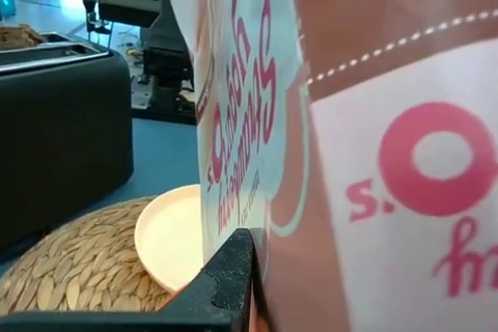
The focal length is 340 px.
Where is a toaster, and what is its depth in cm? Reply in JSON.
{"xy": [10, 122], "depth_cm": 28.6}
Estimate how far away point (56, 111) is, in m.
0.32
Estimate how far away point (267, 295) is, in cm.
8.8
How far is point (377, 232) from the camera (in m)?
0.05
